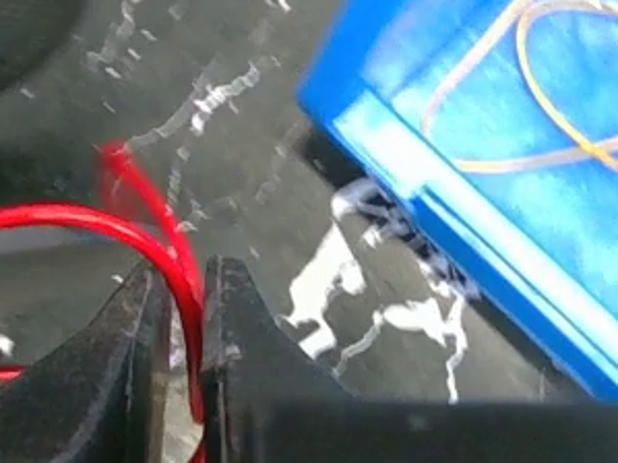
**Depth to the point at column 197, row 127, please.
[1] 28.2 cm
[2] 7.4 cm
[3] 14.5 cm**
1

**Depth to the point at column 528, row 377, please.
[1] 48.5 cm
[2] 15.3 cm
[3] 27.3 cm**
3

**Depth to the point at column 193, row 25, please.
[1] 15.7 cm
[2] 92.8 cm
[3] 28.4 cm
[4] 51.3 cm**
3

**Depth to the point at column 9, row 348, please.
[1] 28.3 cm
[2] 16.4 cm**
1

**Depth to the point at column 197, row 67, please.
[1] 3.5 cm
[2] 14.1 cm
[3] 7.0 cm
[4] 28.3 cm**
4

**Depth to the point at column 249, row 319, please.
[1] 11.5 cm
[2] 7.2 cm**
1

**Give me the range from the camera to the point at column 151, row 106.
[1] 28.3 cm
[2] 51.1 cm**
1

